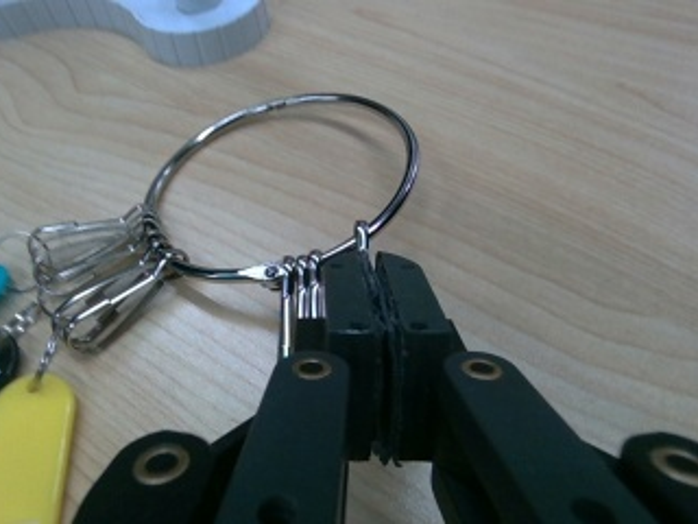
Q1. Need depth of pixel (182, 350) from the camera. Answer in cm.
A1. 12.9

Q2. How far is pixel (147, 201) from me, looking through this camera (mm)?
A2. 156

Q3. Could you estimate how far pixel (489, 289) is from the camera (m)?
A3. 0.137

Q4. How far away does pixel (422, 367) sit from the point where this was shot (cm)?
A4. 7.9

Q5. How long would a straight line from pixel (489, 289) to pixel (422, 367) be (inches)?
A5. 2.6

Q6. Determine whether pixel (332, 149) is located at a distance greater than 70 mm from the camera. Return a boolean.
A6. true

